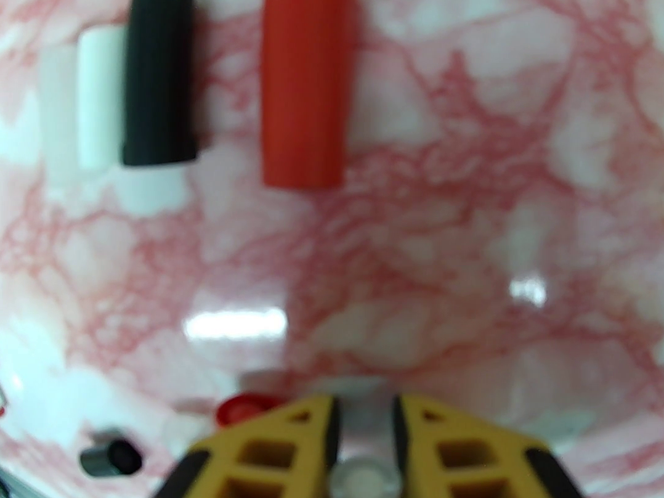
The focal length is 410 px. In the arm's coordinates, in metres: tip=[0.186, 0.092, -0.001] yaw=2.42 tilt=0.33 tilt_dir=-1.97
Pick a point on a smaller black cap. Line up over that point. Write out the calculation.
Smaller black cap: at (117, 457)
Going straight down, the gripper lands at: (377, 416)
Offset right in the image ≈ -0.090 m
Offset up in the image ≈ -0.037 m
Image right, in the arm's axes = (cos(yaw), sin(yaw)) = (cos(2.42), sin(2.42)) = (-0.751, 0.661)
Image up, in the arm's axes = (-sin(yaw), cos(yaw)) = (-0.661, -0.751)
Move = offset right × image right + offset up × image up = -0.090 × (-0.751, 0.661) + (-0.037) × (-0.661, -0.751) = (0.092, -0.032) m
Target = tip + move = (0.186, 0.092) + (0.092, -0.032) = (0.278, 0.060) m
Distance to move = √(0.092² + (-0.032)²) = 0.097 m
Already lined up (within 0.02 m)? 0.097 ≥ 0.02, so no
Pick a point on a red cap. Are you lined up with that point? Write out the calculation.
Red cap: at (308, 21)
Going straight down, the gripper lands at: (377, 416)
Offset right in the image ≈ -0.009 m
Offset up in the image ≈ 0.084 m
Image right, in the arm's axes = (cos(yaw), sin(yaw)) = (cos(2.42), sin(2.42)) = (-0.751, 0.661)
Image up, in the arm's axes = (-sin(yaw), cos(yaw)) = (-0.661, -0.751)
Move = offset right × image right + offset up × image up = -0.009 × (-0.751, 0.661) + 0.084 × (-0.661, -0.751) = (-0.049, -0.069) m
Target = tip + move = (0.186, 0.092) + (-0.049, -0.069) = (0.137, 0.023) m
Distance to move = √((-0.049)² + (-0.069)²) = 0.085 m
Lined up (within 0.02 m)? 0.085 ≥ 0.02, so no
